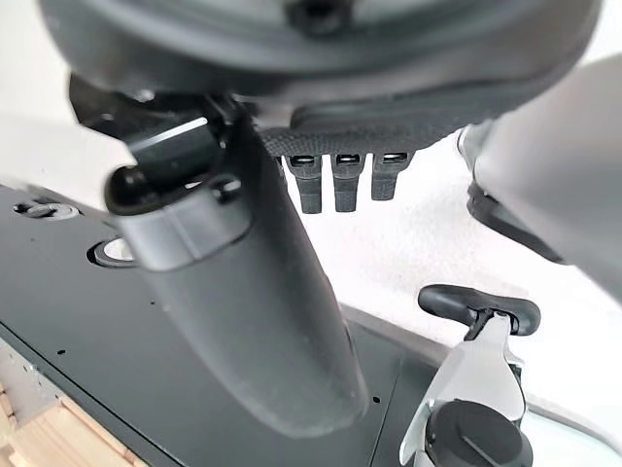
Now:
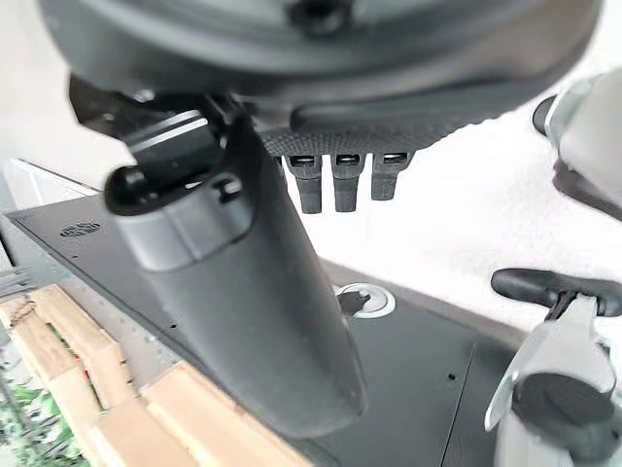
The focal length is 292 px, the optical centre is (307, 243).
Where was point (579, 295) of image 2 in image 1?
[496, 313]
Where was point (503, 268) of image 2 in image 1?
[430, 284]
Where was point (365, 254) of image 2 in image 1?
hidden
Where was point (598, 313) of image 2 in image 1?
[511, 332]
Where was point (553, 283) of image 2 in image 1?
[473, 301]
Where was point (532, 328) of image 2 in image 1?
[453, 345]
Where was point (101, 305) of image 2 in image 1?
out of view
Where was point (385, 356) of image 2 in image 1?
hidden
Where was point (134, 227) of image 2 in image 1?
on the gripper
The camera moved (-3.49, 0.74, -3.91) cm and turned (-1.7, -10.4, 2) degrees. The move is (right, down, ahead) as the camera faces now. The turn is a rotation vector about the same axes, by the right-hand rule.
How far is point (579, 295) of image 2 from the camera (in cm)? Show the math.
Match in image 1: (496, 313)
Lens distortion: small
With the camera's turn undone = (496, 313) rotated by (1.7, 10.4, -2) degrees = (583, 305)
Shift in y = 305 - 295 = 10 px
Pixels from centre = 305 - 243 = 62 px
Depth = (focal length * move down - pixels from centre * move ahead) / shift = (292 * 0.74 - 62 * (-3.91)) / 10 = (216.08 - (-242.42)) / 10 = 458.5 / 10 = 45.9 cm
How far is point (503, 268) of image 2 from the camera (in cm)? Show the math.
Match in image 1: (430, 284)
Lens distortion: small
With the camera's turn undone = (430, 284) rotated by (1.7, 10.4, -2) degrees = (499, 273)
Shift in y = 273 - 268 = 5 px, too small to triangulate
Estimated depth ~ 52.1 cm
